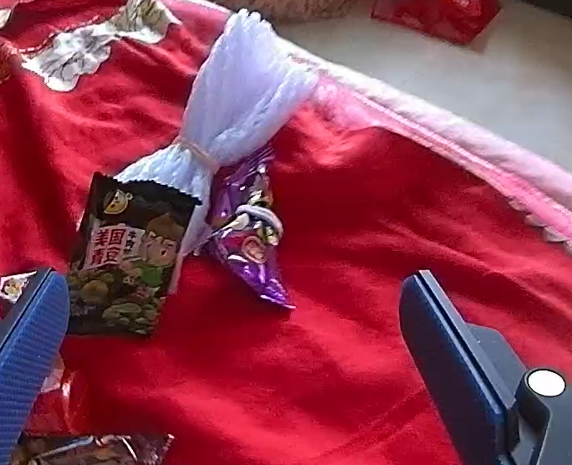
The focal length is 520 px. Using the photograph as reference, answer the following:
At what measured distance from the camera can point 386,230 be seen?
259 mm

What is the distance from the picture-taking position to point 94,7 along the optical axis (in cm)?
47.7

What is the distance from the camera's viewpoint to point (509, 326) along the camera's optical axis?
0.699ft

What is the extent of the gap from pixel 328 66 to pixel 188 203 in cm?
20.8

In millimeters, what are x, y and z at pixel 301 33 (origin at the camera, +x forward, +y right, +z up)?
(1324, 48, 536)

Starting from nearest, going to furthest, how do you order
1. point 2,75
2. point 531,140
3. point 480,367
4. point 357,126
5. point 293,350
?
point 480,367
point 293,350
point 357,126
point 2,75
point 531,140

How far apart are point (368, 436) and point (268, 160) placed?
0.15m

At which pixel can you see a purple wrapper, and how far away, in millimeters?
(246, 229), 238 millimeters

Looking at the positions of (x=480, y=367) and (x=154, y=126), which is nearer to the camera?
(x=480, y=367)

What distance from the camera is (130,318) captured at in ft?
0.74

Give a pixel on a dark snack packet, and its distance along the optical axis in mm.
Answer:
[129, 263], 213 mm

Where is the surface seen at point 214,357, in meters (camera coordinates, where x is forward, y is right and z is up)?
(0.224, -0.031, -0.056)

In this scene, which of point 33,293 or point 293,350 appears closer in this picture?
point 33,293

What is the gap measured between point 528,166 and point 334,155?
122 mm

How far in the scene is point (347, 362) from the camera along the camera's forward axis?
8.50 inches

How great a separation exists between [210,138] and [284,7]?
3.885 ft

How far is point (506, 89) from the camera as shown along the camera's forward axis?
1085 millimetres

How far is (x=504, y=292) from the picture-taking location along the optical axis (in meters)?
0.22

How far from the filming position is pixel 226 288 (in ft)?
0.80
